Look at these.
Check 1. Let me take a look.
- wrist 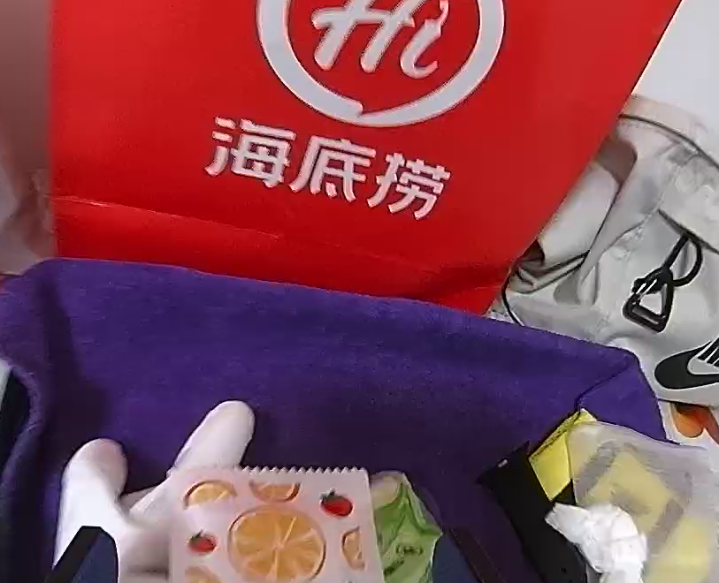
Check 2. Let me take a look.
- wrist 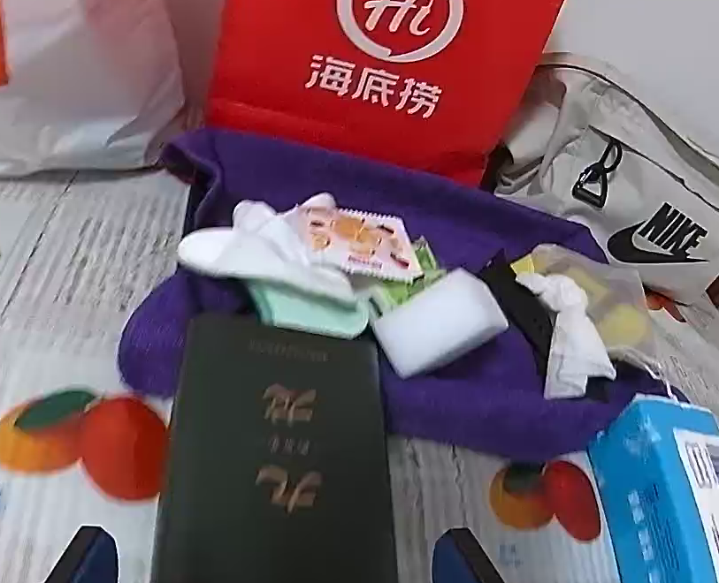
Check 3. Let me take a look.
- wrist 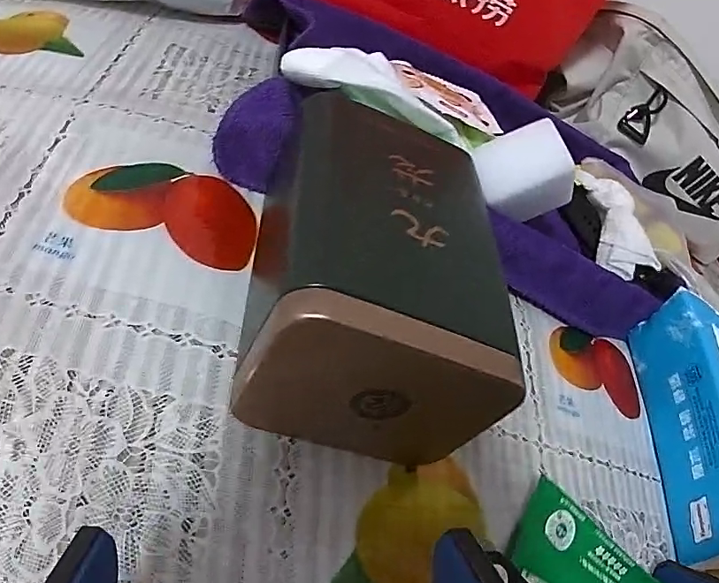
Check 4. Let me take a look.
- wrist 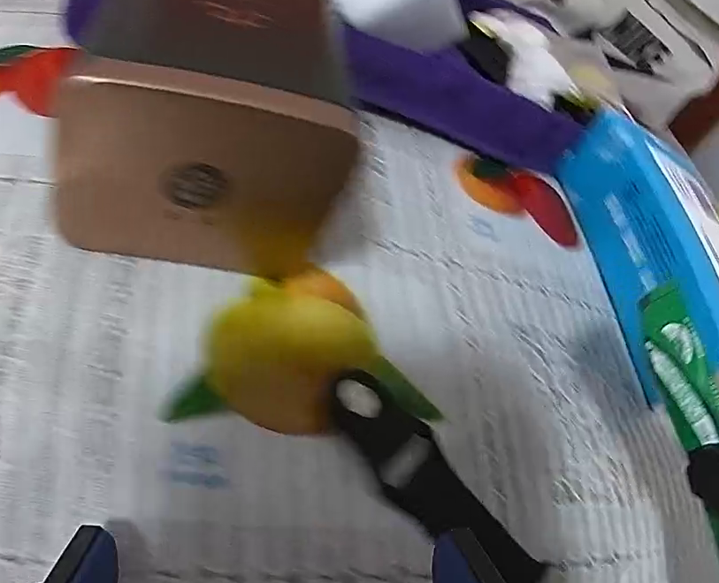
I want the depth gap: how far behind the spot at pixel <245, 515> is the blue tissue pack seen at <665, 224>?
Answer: That's about 10.8 cm.
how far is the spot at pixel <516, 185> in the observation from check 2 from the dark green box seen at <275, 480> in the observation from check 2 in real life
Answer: The distance is about 39.5 cm.
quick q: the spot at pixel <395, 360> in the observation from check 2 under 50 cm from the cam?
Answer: yes
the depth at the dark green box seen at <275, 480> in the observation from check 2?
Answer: 16.2 cm or so.
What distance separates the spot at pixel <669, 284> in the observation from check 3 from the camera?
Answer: About 33.2 cm.
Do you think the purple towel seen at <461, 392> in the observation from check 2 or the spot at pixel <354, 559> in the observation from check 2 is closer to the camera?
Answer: The nearer one is the spot at pixel <354, 559> in the observation from check 2.
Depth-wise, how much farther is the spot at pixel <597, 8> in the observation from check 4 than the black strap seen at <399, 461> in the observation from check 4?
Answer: Around 26.9 cm, I think.
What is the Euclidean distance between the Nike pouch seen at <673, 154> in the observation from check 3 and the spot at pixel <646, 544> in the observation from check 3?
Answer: Looks like 37.9 cm.
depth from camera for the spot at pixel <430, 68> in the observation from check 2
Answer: Roughly 36.7 cm.
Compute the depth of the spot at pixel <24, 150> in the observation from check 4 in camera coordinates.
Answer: Approximately 16.1 cm.
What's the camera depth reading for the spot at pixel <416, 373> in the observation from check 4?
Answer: About 17.5 cm from the camera.
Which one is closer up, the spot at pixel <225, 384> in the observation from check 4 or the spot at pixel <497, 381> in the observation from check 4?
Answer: It's the spot at pixel <225, 384> in the observation from check 4.
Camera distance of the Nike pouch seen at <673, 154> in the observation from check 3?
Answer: 45.5 cm from the camera.
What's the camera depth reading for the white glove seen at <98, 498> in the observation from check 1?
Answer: Roughly 13.1 cm from the viewpoint.
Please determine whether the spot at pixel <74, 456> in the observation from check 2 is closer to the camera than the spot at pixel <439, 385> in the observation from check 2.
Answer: yes
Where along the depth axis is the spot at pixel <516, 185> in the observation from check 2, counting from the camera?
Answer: About 48.0 cm from the camera.
